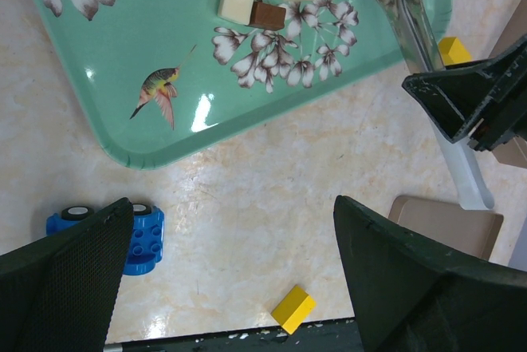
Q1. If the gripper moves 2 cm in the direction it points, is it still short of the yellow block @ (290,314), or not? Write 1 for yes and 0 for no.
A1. 1

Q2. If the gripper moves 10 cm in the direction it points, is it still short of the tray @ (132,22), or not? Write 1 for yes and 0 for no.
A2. 1

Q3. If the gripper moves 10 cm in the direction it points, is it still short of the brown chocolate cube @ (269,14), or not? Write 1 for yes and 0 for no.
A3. 1

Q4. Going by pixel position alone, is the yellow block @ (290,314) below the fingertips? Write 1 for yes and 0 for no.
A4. 1.

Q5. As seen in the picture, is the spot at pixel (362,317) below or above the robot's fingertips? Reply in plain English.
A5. In the picture, the spot at pixel (362,317) is below the robot's fingertips.

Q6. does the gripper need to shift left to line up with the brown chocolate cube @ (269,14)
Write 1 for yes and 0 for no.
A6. 0

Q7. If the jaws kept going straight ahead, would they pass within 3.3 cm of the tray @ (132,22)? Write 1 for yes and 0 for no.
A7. 0

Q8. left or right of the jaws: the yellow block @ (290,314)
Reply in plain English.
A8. Looks like right.

